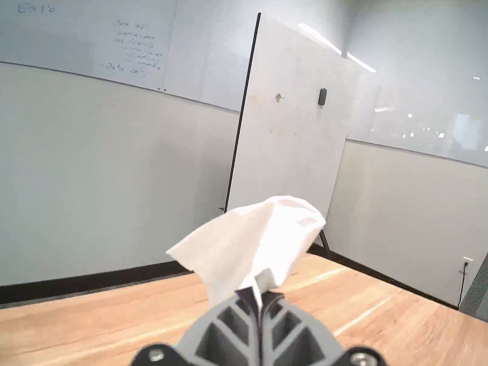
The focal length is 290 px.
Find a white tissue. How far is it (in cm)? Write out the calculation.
Position in the image: (252, 245)
Edge pixels: (205, 285), (308, 202)
Apparent size = √((308 − 205)² + (285 − 202)²) = 132 px
Actual size ≈ 6.8 cm
Depth = focal length × actual size / apparent size = 290 × 6.8 / 132 = 14.9 cm
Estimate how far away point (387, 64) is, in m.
2.512
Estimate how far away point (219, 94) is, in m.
1.981
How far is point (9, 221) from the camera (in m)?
1.349
